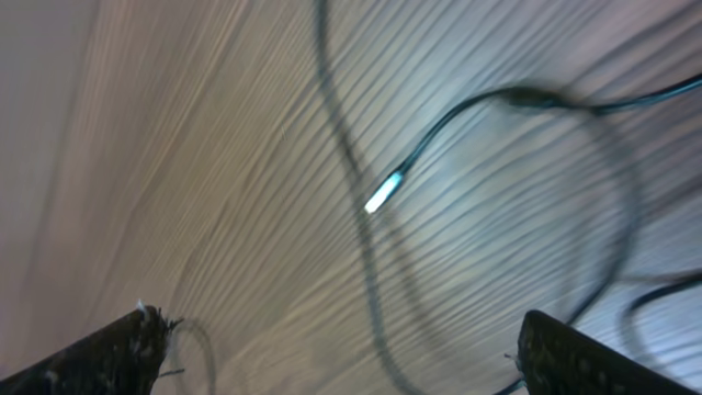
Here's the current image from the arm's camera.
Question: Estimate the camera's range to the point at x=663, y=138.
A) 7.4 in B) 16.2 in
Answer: A)

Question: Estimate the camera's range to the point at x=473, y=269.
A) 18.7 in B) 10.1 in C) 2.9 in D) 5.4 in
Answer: B)

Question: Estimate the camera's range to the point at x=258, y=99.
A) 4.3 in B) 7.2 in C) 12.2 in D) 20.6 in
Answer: C)

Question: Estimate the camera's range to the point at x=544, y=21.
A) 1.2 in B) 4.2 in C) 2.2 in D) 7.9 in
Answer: D)

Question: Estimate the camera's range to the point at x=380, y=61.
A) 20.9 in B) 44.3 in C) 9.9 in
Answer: C)

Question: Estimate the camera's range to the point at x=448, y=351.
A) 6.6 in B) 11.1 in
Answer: B)

